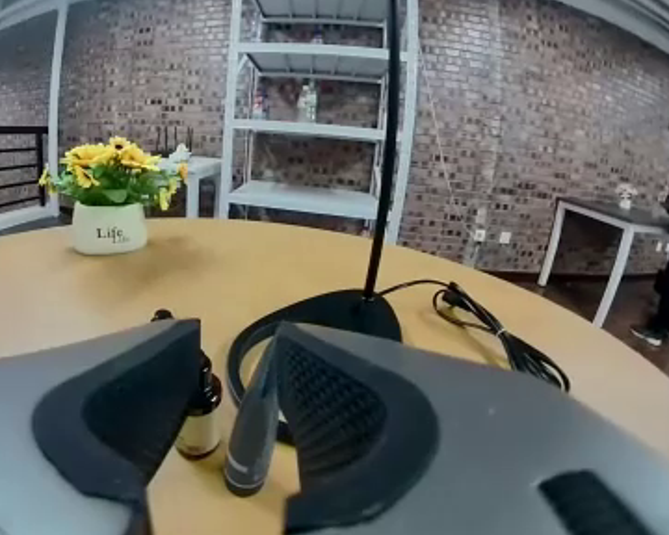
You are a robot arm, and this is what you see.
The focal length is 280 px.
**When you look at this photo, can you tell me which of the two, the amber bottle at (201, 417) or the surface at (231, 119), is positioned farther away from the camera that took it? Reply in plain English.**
The farther one is the surface at (231, 119).

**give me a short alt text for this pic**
Gripper over a tabletop with yellow flowers

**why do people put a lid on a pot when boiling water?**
It traps heat so the water boils faster.

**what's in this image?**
A gripper reaches over a light wooden table holding a brown bottle, a dark tube-like item, a black stand with a coiled cable and a pot of yellow flowers, with shelves and a brick wall behind.

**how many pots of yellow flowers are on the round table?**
One

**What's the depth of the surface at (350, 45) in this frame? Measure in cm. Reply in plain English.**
167.5 centimeters.

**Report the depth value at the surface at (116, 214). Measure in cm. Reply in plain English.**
33.1 centimeters, roughly.

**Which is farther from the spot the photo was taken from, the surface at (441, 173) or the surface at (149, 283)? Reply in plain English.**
I think the surface at (441, 173).

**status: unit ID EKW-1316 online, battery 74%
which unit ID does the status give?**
EKW-1316

